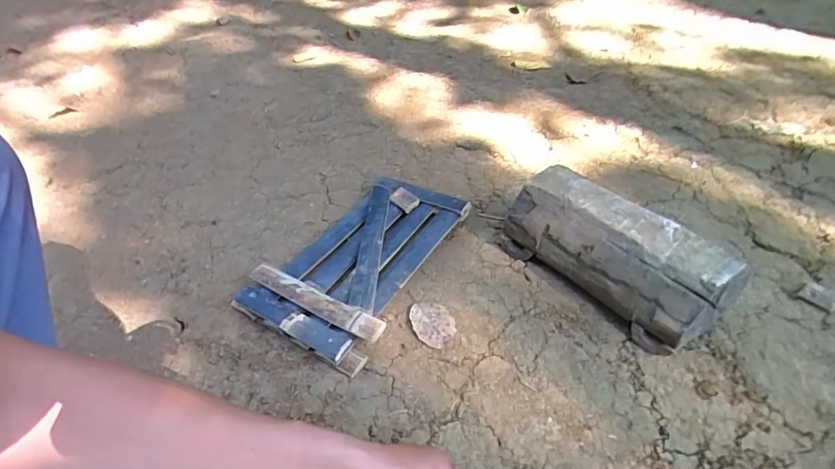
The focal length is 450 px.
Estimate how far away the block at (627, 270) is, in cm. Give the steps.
Endpoints: (516, 196), (725, 311)
Physical size: about 33.2 cm
Size in pixels = sqrt((725 - 516)^2 + (311 - 196)^2) = 239 px
Depth = focal length * physical size / size in pixels = 450 * 33.2 / 239 = 62.5 cm
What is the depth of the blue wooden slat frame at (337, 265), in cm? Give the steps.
Endpoints: (407, 182), (295, 343)
Physical size: about 30.6 cm
Size in pixels = sqrt((407 - 295)^2 + (343 - 182)^2) = 196 px
Depth = focal length * physical size / size in pixels = 450 * 30.6 / 196 = 70.3 cm
